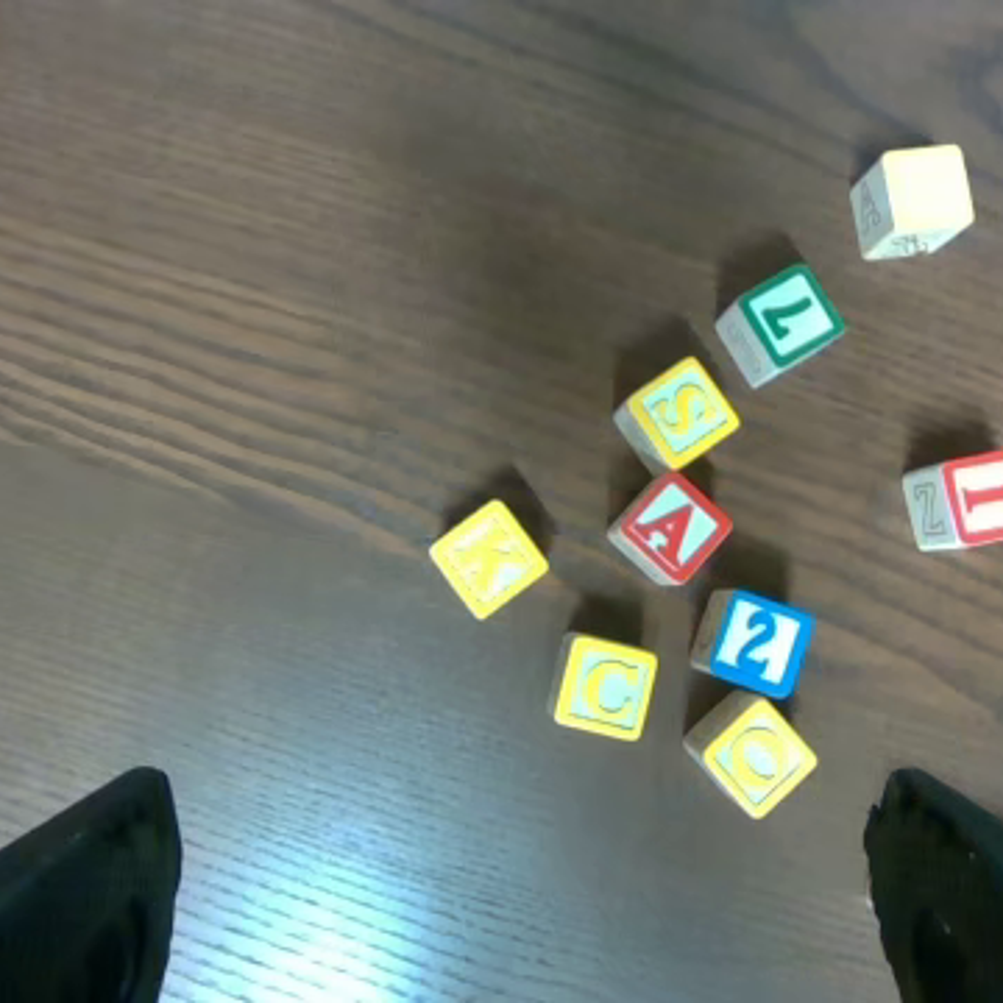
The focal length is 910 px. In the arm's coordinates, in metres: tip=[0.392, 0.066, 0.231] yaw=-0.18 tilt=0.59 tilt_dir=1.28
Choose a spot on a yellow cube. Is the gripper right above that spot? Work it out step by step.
Yellow cube: at (488, 558)
Spot straight below the gripper: (466, 677)
Gap right in the picture ~ 0.007 m
Gap up in the picture ~ 0.041 m
Picture right, in the arm's axes = (cos(yaw), sin(yaw)) = (cos(-0.18), sin(-0.18)) = (0.984, -0.179)
Picture up, in the arm's axes = (-sin(yaw), cos(yaw)) = (0.179, 0.984)
Move = gap right * picture right + gap up * picture up = 0.007 * (0.984, -0.179) + 0.041 * (0.179, 0.984) = (0.014, 0.039) m
Target = tip + move = (0.392, 0.066) + (0.014, 0.039) = (0.406, 0.105) m
Distance to move = sqrt(0.014**2 + 0.039**2) = 0.041 m
Lined up (within 0.02 m)? 0.041 >= 0.02, so no
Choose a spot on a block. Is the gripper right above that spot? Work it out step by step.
Block: at (909, 196)
Spot straight below the gripper: (466, 677)
Gap right in the picture ~ 0.157 m
Gap up in the picture ~ 0.173 m
Picture right, in the arm's axes = (cos(yaw), sin(yaw)) = (cos(-0.18), sin(-0.18)) = (0.984, -0.179)
Picture up, in the arm's axes = (-sin(yaw), cos(yaw)) = (0.179, 0.984)
Move = gap right * picture right + gap up * picture up = 0.157 * (0.984, -0.179) + 0.173 * (0.179, 0.984) = (0.185, 0.142) m
Target = tip + move = (0.392, 0.066) + (0.185, 0.142) = (0.577, 0.208) m
Distance to move = sqrt(0.185**2 + 0.142**2) = 0.233 m
Lined up (within 0.02 m)? 0.233 >= 0.02, so no
